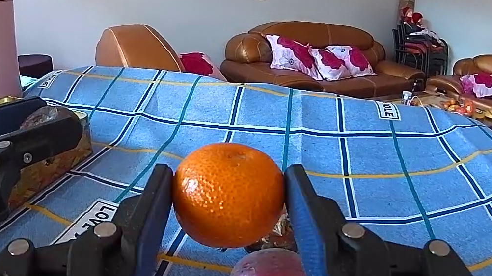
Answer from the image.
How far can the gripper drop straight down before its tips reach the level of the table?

0.112 meters

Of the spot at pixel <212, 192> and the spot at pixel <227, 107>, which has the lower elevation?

The spot at pixel <227, 107>

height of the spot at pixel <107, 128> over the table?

0.000 meters

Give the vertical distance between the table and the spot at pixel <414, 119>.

0.040 meters

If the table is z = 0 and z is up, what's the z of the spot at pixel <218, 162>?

0.129 meters

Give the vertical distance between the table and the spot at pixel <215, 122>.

0.016 meters

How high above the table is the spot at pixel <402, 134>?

0.027 meters

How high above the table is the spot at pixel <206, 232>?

0.109 meters

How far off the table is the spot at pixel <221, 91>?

0.047 meters

